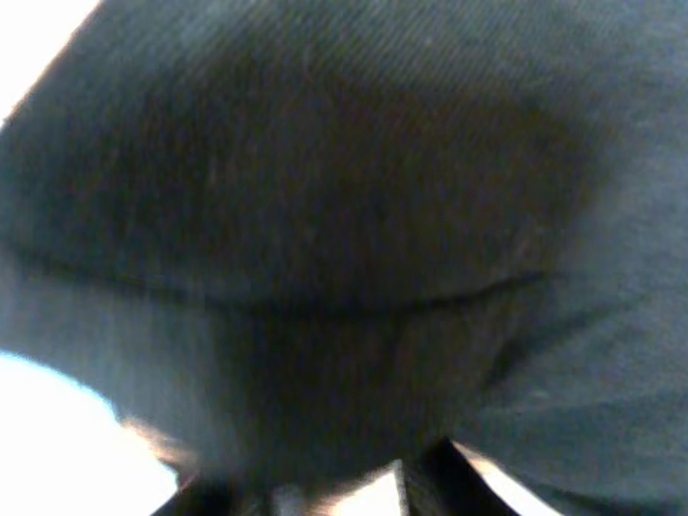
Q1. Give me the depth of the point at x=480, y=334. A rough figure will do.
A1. 0.12 m

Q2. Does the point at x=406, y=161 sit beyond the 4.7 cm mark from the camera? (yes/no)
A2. yes

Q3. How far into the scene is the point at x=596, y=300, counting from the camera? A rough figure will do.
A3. 0.12 m

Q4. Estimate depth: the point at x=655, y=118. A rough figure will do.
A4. 0.11 m

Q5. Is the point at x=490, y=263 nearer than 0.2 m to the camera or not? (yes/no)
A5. yes

